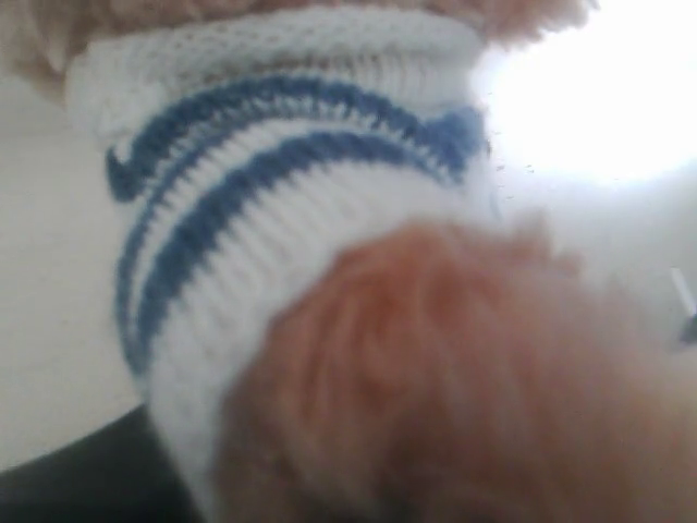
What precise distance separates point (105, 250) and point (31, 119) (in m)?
0.062

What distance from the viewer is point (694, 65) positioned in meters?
0.717

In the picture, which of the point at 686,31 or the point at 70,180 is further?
the point at 686,31

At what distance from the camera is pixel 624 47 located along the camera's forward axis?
600 millimetres

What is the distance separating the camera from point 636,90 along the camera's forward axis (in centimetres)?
58.9

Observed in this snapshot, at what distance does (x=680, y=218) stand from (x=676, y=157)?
82 millimetres

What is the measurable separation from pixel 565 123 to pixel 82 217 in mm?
412

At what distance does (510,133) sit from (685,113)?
36.2 cm

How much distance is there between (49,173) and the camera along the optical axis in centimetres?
22.6

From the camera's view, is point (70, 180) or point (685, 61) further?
point (685, 61)

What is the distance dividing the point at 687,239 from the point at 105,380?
56.7 centimetres

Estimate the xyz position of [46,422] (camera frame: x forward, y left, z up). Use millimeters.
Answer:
(200, 111, -68)

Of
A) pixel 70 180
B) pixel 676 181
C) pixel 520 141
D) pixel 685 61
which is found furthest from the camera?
pixel 685 61

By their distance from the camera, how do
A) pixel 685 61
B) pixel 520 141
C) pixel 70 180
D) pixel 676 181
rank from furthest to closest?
pixel 685 61 → pixel 676 181 → pixel 520 141 → pixel 70 180

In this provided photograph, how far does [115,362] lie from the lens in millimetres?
220

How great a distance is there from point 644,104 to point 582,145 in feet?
0.533

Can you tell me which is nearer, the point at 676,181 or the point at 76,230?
the point at 76,230

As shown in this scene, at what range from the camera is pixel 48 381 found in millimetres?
205

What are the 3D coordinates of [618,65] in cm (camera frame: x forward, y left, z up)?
(57.9, -29.0, 18.3)

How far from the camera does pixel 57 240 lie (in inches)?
8.68

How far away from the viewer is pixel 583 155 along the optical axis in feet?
1.597

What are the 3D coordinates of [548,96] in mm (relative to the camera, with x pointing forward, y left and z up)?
(480, -180, 125)

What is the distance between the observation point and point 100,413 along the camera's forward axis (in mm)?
211
